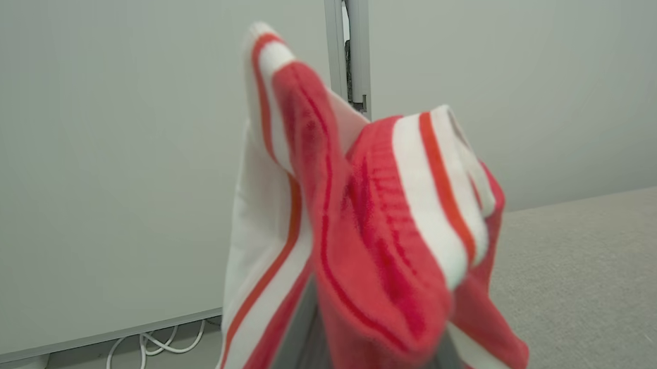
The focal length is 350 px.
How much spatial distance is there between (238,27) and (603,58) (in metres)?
0.79

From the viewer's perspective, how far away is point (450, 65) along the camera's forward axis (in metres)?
0.67

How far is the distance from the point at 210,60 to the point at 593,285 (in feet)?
2.04

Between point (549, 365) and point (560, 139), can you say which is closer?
point (549, 365)

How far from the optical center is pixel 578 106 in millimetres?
750

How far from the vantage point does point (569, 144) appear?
78.8cm

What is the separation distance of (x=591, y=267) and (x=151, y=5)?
69.5 centimetres

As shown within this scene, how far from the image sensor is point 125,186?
0.65m

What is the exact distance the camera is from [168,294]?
2.430 feet

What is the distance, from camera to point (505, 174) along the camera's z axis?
0.79 m

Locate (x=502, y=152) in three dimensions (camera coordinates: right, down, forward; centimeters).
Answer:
(40.7, -7.6, 76.4)

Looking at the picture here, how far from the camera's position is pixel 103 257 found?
2.253 ft

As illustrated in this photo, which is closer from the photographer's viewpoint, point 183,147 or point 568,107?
point 183,147

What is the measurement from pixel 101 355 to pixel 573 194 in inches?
47.48

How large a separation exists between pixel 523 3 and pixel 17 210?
1005 mm

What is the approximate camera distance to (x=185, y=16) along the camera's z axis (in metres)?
0.57

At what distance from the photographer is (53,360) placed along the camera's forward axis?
0.79 meters

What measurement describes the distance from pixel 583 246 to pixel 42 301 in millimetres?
911

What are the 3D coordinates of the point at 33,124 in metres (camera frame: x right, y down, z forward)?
(-0.468, -0.096, 0.586)

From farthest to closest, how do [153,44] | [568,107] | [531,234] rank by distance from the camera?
[568,107] → [153,44] → [531,234]

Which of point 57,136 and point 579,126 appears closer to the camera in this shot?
point 57,136

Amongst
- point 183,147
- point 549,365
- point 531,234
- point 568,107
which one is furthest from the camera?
point 568,107

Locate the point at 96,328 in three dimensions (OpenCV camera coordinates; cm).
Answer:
(-47.1, 29.4, 73.7)
